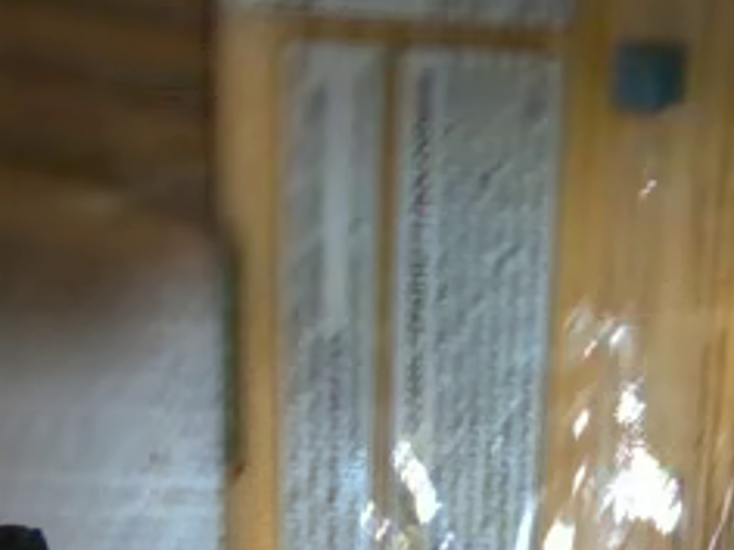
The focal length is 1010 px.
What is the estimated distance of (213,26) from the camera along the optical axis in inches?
5.76

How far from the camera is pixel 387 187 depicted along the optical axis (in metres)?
0.124

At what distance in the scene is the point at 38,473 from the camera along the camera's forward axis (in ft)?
0.528

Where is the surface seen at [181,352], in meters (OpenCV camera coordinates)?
(-0.026, 0.011, 0.158)

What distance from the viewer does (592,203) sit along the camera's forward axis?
0.400 ft

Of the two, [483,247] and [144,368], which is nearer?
[483,247]

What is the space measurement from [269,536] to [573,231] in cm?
5.8

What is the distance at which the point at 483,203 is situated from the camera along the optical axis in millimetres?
122

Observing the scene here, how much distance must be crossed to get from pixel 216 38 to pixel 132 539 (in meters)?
0.078

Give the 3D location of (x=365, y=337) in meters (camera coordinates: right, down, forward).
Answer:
(0.000, 0.008, 0.130)

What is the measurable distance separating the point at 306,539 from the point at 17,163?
0.066 metres

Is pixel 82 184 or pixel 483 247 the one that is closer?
pixel 483 247

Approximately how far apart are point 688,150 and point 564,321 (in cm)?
2.7

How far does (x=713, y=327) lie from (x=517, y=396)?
0.028m

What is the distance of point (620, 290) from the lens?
125mm

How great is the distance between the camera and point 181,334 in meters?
0.157

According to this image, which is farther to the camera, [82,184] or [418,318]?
[82,184]

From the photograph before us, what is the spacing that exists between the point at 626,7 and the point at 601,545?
0.070 metres

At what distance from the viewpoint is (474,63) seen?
0.118 metres

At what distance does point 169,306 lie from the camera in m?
0.156

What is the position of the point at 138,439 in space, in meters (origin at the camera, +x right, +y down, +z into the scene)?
(-0.033, 0.024, 0.161)
